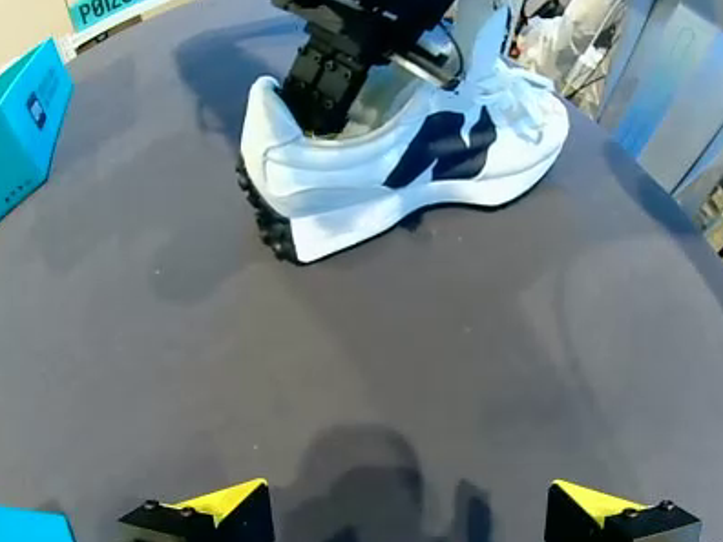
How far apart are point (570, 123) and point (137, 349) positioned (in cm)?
48.8

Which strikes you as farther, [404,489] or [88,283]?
[88,283]

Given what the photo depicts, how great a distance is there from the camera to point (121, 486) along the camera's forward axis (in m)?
0.19

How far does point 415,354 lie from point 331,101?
161 millimetres

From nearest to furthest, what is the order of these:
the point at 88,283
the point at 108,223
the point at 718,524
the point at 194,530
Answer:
the point at 194,530 → the point at 718,524 → the point at 88,283 → the point at 108,223

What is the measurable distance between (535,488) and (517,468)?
1.8cm

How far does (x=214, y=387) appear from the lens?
0.23 meters

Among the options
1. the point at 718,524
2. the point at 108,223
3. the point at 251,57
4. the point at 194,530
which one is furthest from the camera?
the point at 251,57

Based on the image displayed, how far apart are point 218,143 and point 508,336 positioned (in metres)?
0.33

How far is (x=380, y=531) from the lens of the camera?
6.98 inches

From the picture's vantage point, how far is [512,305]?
10.01 inches

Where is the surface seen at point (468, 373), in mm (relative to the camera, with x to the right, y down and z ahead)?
(67, 63, 228)

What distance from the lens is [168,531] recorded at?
6.1 cm

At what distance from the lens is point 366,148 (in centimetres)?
22.0

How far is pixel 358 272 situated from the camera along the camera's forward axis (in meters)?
0.27

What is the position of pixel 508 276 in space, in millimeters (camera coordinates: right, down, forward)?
(106, 2, 268)

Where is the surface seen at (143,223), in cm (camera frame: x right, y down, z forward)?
(-19.8, -5.1, 31.0)

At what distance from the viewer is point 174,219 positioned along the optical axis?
1.014 ft

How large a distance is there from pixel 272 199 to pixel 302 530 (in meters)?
0.20

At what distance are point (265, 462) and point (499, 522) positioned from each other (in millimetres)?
142

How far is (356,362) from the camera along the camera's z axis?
0.770 ft

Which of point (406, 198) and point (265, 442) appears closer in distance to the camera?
point (265, 442)

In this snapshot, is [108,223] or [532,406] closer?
[532,406]
